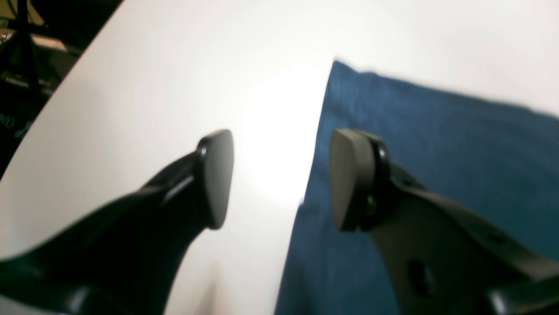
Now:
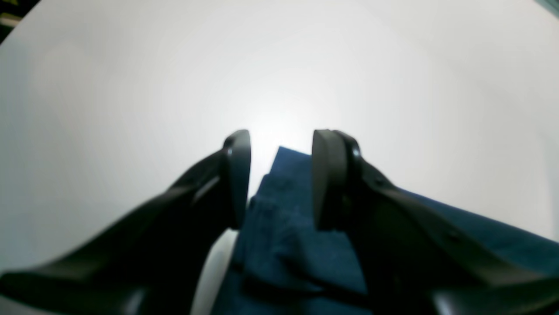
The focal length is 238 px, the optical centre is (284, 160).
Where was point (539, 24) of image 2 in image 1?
out of view
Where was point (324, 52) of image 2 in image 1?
[358, 51]
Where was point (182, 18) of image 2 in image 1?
[227, 35]
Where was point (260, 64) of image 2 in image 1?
[300, 71]
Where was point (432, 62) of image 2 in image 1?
[466, 49]
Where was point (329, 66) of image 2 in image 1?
[364, 65]
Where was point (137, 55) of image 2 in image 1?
[196, 75]
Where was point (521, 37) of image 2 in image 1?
out of view
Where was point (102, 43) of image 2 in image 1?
[166, 67]
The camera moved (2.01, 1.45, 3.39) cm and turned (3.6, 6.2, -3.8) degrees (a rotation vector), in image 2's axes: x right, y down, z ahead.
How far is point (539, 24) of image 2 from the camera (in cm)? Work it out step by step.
Match in image 1: out of view, so can't triangulate
Depth by eye ≈ 34.3 cm
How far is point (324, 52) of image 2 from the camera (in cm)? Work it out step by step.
Match in image 1: (358, 51)
Lens distortion: small
With the camera's turn undone = (358, 51) rotated by (-3.6, -6.2, 3.8) degrees = (335, 75)
Shift in y = 75 − 52 = 23 px
Pixels from centre = 75 − 160 = -85 px
Depth = (focal length × move down − pixels from centre × move ahead) / shift = (238 × 1.45 − (-85) × 3.39) / 23 = (345.1 − (-288.15)) / 23 = 633.25 / 23 = 27.5 cm
